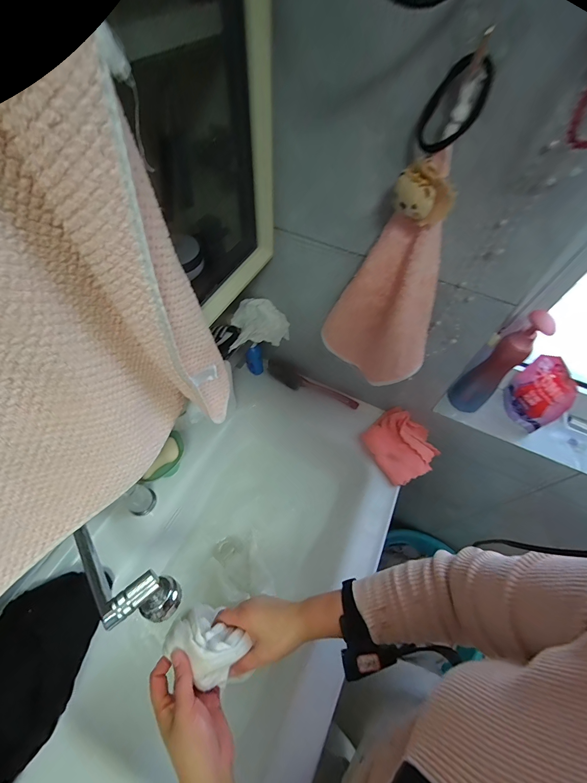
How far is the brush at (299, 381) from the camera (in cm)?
74.0
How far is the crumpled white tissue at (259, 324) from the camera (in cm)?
63.5
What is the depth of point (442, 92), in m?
0.28
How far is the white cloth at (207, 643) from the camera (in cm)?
41.4
